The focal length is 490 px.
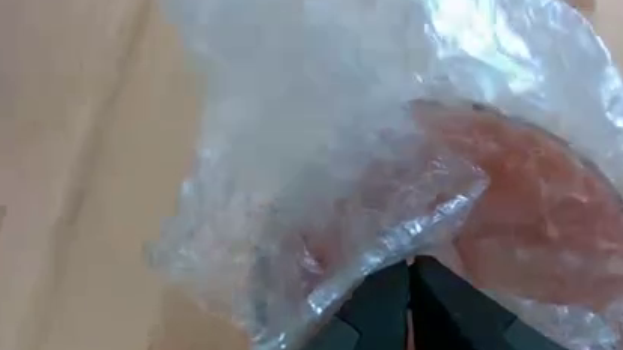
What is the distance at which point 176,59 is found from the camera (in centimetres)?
22.2

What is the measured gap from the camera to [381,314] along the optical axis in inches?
2.88

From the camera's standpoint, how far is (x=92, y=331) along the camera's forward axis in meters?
0.192

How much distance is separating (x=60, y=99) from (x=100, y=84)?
0.053 ft

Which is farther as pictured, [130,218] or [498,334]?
[130,218]

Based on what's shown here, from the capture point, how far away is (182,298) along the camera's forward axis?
19.6 cm

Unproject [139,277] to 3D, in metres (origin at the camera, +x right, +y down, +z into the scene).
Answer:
(-0.066, 0.040, 0.198)

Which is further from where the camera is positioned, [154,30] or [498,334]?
[154,30]

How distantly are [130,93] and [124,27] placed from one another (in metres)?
0.031

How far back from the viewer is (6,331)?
0.629 ft

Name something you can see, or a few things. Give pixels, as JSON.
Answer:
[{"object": "bubble wrap", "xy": [392, 153]}, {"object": "orange mug", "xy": [556, 229]}]

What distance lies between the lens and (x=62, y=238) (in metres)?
0.201

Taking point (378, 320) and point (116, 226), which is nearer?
point (378, 320)

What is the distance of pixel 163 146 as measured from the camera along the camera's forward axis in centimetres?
21.2

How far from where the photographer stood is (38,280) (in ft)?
0.646

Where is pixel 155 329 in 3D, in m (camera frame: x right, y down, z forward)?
(-0.059, 0.060, 0.193)

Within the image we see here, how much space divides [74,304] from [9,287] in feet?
0.079
